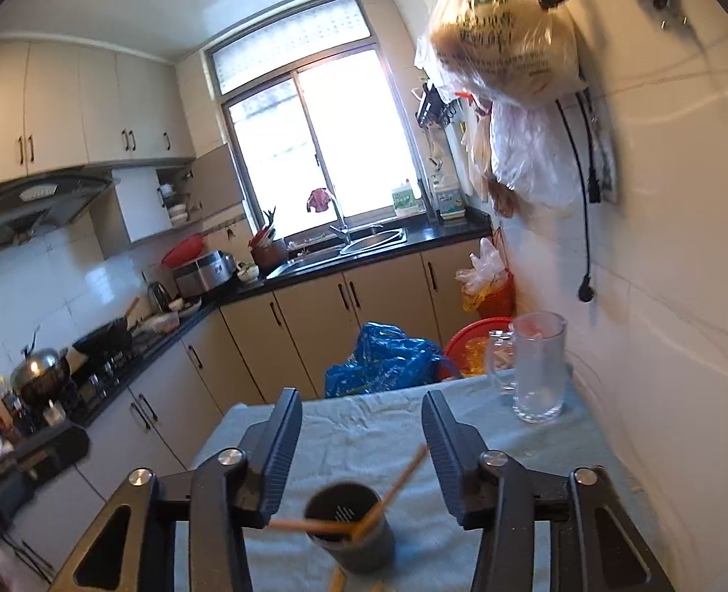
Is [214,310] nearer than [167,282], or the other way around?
[214,310]

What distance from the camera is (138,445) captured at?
0.860 metres

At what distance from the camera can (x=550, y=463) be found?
32.2 centimetres

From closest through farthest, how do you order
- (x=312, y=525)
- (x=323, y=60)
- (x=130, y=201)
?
(x=312, y=525) < (x=130, y=201) < (x=323, y=60)

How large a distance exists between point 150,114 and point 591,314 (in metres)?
2.281

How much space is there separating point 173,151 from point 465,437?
2.184 m

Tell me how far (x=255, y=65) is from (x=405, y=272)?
1.811 metres

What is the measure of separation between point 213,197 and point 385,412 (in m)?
1.971

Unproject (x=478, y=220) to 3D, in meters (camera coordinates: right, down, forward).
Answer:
(0.557, -0.373, 1.454)

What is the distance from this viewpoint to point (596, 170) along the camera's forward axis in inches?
15.33

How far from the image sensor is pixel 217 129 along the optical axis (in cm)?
177.5

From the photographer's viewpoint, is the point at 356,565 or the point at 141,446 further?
the point at 141,446

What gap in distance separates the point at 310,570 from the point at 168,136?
2200 mm

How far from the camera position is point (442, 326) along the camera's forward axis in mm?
1488

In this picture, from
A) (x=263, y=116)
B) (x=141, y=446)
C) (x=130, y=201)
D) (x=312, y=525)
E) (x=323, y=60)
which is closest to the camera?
(x=312, y=525)

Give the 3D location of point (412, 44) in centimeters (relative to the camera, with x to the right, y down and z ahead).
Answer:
(29.6, -154.7, 146.6)

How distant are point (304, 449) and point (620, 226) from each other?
65.4 cm

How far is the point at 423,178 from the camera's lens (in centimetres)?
171.4

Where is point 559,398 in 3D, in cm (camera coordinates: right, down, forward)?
(29.8, 15.1, 39.5)

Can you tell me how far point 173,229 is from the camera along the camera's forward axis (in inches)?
67.10

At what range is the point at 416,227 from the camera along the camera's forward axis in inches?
66.70

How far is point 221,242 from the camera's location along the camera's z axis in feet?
6.675

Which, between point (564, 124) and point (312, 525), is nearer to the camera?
point (312, 525)
